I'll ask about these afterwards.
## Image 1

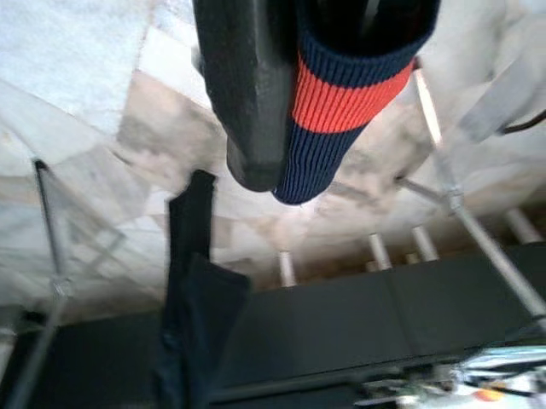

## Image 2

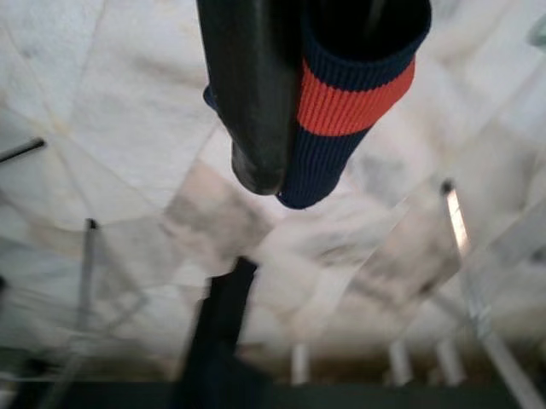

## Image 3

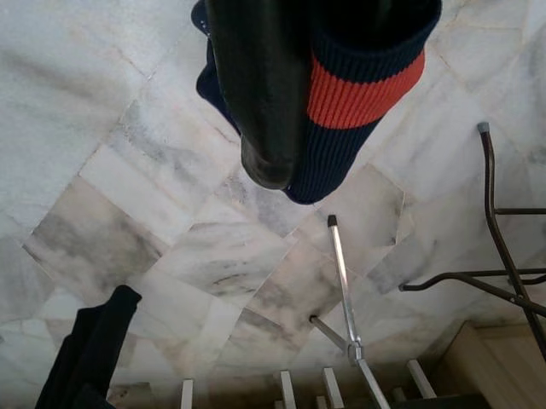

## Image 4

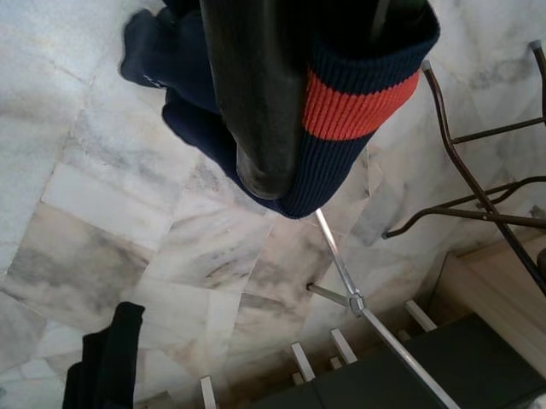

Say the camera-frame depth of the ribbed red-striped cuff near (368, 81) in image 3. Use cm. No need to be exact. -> Roughly 6 cm.
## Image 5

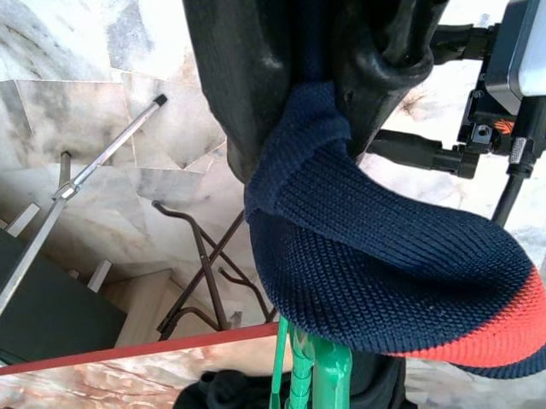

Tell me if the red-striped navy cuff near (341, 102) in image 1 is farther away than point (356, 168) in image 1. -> No
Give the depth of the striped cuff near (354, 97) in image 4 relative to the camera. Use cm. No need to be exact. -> About 6 cm from the camera.
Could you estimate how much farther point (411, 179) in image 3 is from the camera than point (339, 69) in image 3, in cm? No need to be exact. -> It's 87 cm deeper.
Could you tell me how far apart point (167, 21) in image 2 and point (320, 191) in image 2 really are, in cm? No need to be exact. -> approx 76 cm
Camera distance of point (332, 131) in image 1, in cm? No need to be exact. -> Depth: 7 cm.
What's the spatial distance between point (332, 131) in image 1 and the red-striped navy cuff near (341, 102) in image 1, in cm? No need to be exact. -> Around 1 cm, point to point.
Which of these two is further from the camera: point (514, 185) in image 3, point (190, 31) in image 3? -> My answer is point (514, 185) in image 3.
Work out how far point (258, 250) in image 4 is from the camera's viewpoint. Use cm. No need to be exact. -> It's roughly 104 cm from the lens.
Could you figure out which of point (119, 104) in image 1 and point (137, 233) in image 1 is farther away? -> That's point (137, 233) in image 1.
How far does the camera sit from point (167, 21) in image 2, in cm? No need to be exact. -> Around 70 cm.
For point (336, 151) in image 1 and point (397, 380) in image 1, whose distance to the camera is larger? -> That's point (397, 380) in image 1.
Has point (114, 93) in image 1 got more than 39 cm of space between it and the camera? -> Yes
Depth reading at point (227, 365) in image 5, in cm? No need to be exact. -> It's about 54 cm away.
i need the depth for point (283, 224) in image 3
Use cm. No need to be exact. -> It's 94 cm away.
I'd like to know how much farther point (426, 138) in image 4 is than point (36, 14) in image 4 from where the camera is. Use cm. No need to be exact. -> It's 45 cm farther away.
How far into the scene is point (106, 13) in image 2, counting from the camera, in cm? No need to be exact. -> About 69 cm from the camera.
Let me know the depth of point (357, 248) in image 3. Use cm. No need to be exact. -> The camera is 103 cm from point (357, 248) in image 3.
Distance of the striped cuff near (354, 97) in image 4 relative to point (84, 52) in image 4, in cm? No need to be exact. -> Roughly 76 cm in a straight line.
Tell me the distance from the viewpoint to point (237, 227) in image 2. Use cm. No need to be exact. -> Its depth is about 101 cm.
